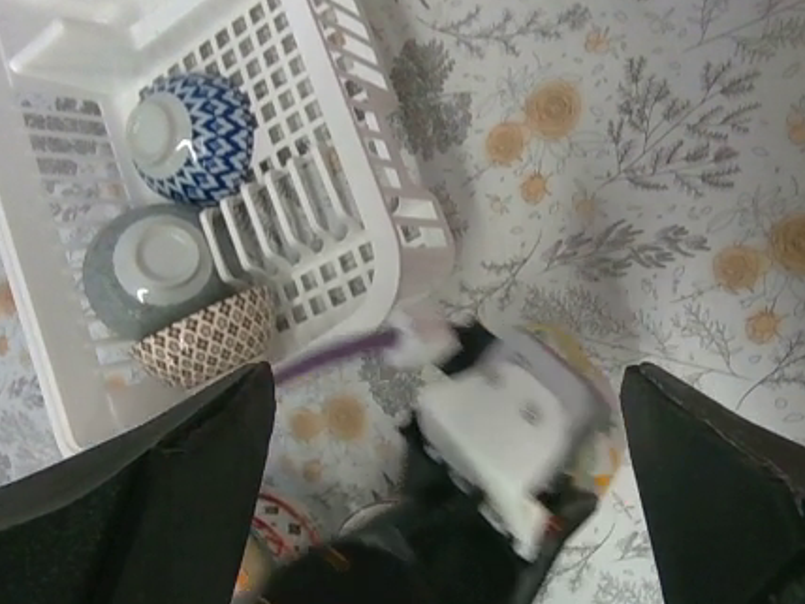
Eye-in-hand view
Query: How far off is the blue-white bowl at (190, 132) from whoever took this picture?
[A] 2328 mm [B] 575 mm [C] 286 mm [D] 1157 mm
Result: [B] 575 mm
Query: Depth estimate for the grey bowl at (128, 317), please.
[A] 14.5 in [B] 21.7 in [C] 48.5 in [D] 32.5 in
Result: [B] 21.7 in
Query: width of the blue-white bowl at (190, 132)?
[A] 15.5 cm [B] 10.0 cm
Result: [B] 10.0 cm
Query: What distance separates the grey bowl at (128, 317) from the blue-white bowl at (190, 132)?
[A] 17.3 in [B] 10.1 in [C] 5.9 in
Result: [C] 5.9 in
